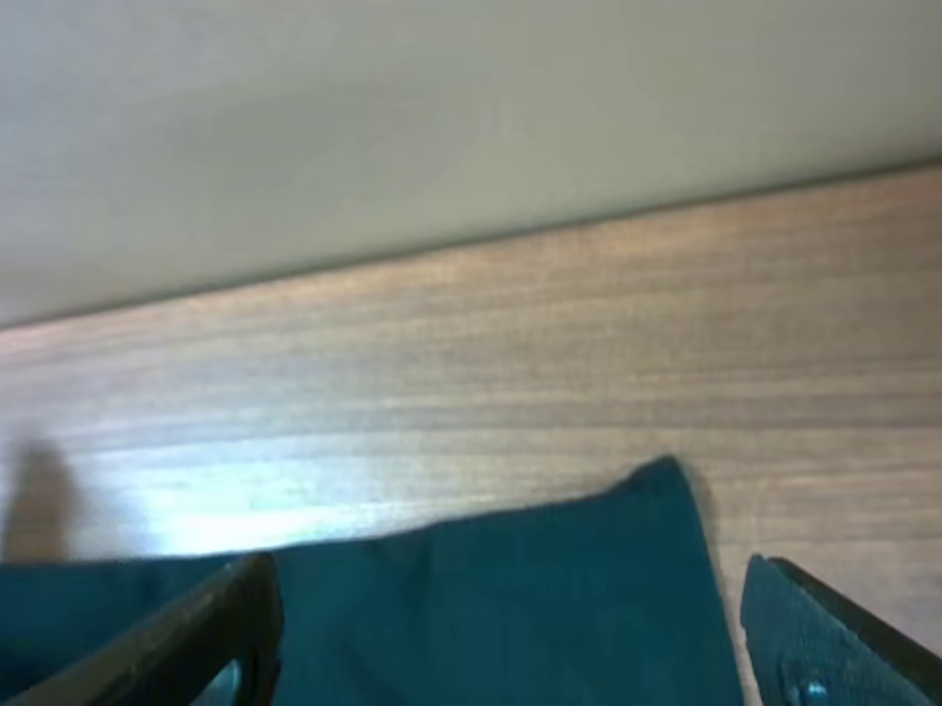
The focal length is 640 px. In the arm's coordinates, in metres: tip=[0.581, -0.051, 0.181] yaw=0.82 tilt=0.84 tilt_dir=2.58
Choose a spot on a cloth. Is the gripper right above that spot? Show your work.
Cloth: at (546, 605)
Going straight down, the gripper lands at: (620, 606)
Error right in the image ≈ -0.033 m
Error up in the image ≈ 0.000 m
Image right, in the arm's axes = (cos(yaw), sin(yaw)) = (cos(0.82), sin(0.82)) = (0.682, 0.731)
Image up, in the arm's axes = (-sin(yaw), cos(yaw)) = (-0.731, 0.682)
Move = error right * image right + error up * image up = -0.033 * (0.682, 0.731) + 0.000 * (-0.731, 0.682) = (-0.023, -0.024) m
Goal = tip + move = (0.581, -0.051) + (-0.023, -0.024) = (0.558, -0.075) m
Distance to move = sqrt((-0.023)^2 + (-0.024)^2) = 0.033 m
Lined up (within 0.02 m)? 0.033 >= 0.02, so no
